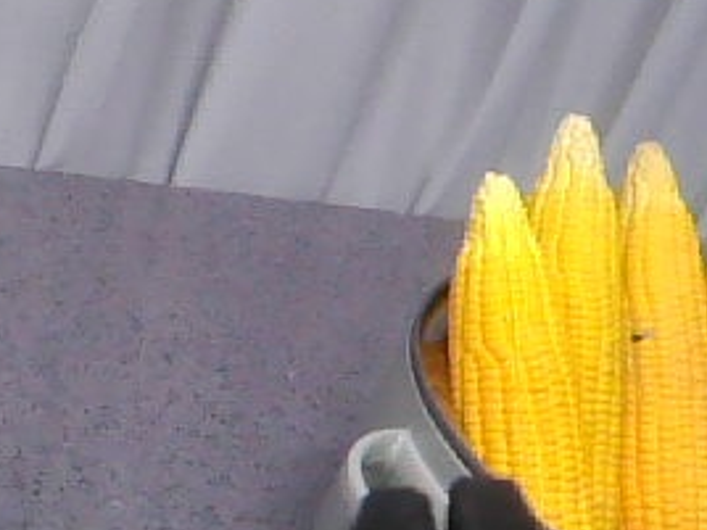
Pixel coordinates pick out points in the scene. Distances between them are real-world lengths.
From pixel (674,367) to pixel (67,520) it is 9.7 in.
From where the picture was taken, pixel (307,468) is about 24.0 in away.
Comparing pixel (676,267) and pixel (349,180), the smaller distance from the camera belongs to pixel (676,267).
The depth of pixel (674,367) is 20.2 in.
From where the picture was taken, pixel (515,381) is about 17.8 in away.
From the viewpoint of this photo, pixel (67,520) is 20.8 in away.
